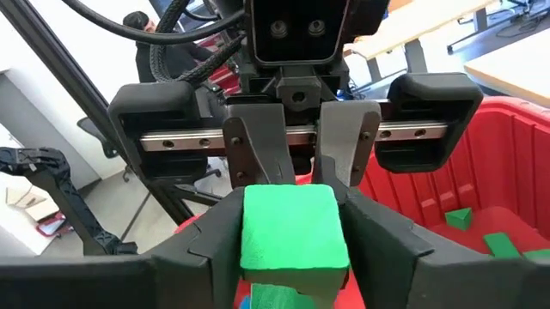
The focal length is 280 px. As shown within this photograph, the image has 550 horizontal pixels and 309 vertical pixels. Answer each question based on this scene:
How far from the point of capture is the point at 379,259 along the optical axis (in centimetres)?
7.5

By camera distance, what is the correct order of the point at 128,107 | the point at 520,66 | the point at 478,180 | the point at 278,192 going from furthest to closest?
the point at 520,66 → the point at 478,180 → the point at 128,107 → the point at 278,192

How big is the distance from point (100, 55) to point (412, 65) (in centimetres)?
347.0

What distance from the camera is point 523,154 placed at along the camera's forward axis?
0.368m

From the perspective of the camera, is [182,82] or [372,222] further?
[182,82]

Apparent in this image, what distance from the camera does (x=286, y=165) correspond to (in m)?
0.131

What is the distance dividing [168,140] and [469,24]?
12.942ft

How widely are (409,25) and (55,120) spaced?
4.405 meters

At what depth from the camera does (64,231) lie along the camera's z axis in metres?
3.516

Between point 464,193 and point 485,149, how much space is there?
0.251ft

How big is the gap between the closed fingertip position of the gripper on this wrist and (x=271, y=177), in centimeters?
2.2

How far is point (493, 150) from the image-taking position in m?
0.408

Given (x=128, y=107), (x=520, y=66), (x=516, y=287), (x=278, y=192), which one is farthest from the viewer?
(x=520, y=66)

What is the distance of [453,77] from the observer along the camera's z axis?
152 mm

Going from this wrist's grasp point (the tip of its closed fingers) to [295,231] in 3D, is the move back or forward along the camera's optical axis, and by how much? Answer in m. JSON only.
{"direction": "back", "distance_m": 0.023}

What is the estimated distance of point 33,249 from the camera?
3308 millimetres

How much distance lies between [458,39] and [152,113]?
3.624m

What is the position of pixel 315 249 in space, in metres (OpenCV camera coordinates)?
(0.012, 0.029, 0.082)

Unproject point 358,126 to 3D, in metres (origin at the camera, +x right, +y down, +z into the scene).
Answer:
(0.043, -0.013, 0.140)

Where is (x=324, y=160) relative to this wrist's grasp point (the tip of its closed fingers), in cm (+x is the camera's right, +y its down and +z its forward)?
(1.3, -1.4, 2.3)

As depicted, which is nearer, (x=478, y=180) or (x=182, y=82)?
(x=182, y=82)

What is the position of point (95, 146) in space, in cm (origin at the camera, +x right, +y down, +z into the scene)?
(-262.9, -8.3, 409.0)

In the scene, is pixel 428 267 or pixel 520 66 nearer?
pixel 428 267

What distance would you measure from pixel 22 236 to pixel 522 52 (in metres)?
4.599

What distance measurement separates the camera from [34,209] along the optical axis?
10.968 ft

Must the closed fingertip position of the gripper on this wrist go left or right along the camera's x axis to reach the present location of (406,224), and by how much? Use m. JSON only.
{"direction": "right", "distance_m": 0.024}

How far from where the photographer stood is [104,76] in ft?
11.332
